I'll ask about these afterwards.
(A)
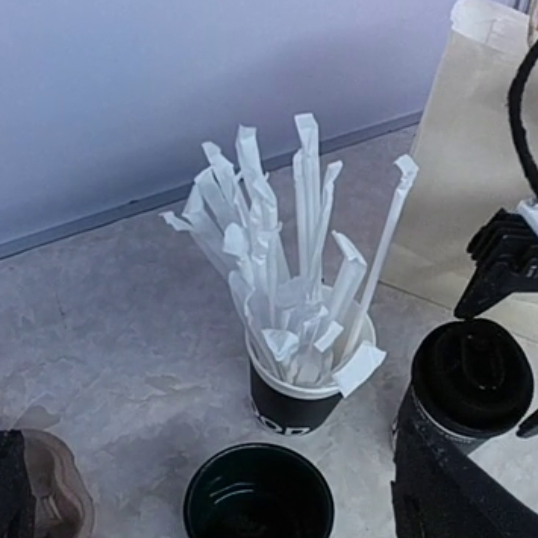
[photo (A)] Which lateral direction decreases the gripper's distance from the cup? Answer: right
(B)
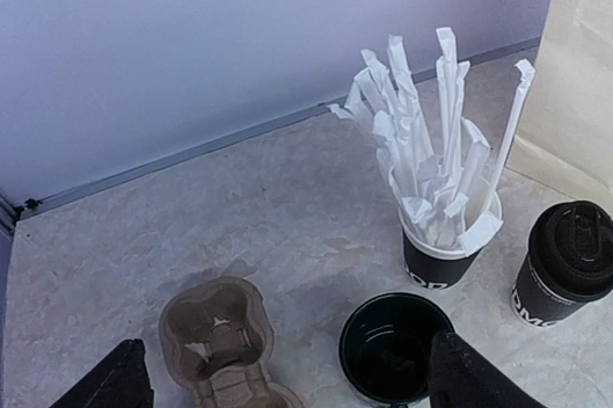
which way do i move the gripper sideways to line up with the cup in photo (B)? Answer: right
